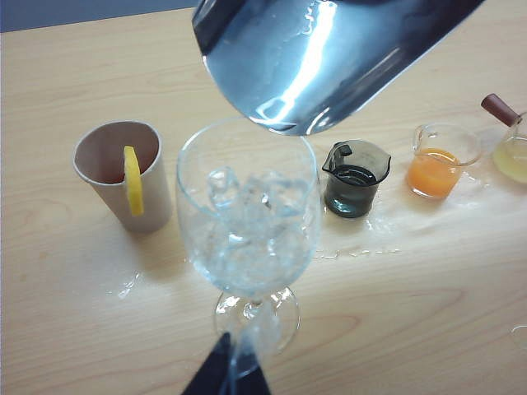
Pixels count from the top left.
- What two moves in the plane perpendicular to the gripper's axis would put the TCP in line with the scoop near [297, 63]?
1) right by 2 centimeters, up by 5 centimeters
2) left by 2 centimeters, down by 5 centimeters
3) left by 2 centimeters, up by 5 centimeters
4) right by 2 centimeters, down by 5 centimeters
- 1
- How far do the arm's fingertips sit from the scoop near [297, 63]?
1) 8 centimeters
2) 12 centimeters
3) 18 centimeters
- 2
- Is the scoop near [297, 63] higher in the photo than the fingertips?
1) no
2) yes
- 2
